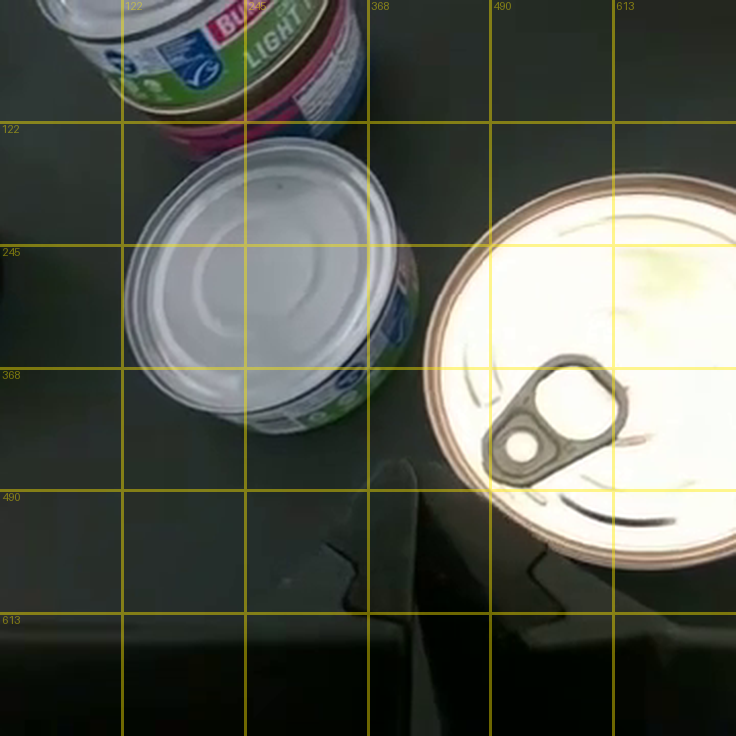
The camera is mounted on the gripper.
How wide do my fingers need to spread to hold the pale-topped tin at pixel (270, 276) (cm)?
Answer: 8.4 cm.
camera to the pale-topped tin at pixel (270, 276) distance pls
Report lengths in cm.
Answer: 18.5 cm.
